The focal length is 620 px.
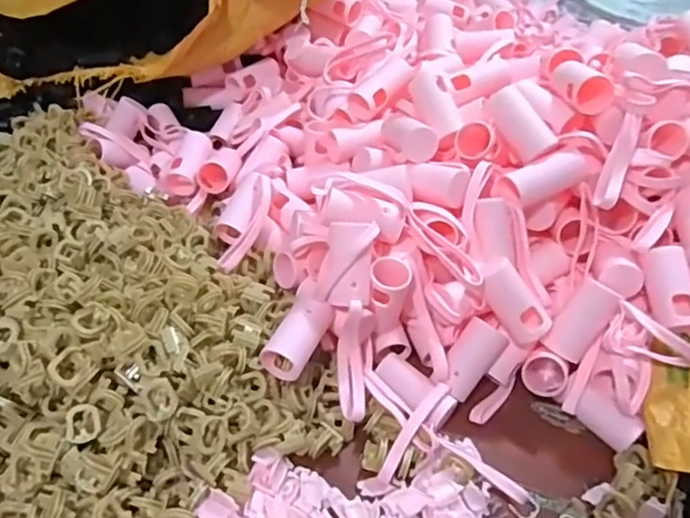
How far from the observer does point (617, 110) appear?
1.653 ft

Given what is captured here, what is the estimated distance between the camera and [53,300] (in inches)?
17.02

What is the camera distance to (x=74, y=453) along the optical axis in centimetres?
37.6

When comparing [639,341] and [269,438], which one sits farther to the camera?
[639,341]

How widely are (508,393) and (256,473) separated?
0.22 meters

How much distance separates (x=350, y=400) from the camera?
0.46m

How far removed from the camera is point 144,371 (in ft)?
1.35

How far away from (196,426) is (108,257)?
0.17 metres

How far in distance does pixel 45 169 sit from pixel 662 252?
52.3 cm

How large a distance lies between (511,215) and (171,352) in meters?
0.28

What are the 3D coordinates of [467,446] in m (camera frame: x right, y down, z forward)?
(0.089, 0.139, 0.473)

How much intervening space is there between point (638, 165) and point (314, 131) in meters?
0.27

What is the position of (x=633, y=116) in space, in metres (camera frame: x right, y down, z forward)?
(0.216, -0.108, 0.494)

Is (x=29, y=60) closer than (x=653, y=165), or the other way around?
(x=653, y=165)

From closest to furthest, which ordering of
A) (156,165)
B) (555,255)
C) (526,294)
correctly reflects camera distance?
1. (526,294)
2. (555,255)
3. (156,165)

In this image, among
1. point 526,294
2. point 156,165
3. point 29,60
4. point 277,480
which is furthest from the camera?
point 29,60

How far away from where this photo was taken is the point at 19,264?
444mm

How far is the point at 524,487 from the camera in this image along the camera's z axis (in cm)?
46.9

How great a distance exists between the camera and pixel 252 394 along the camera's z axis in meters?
0.44

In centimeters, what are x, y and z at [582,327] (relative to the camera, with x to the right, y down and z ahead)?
(17.9, 5.2, 49.5)

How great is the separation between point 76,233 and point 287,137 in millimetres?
233

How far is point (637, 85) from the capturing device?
19.58 inches
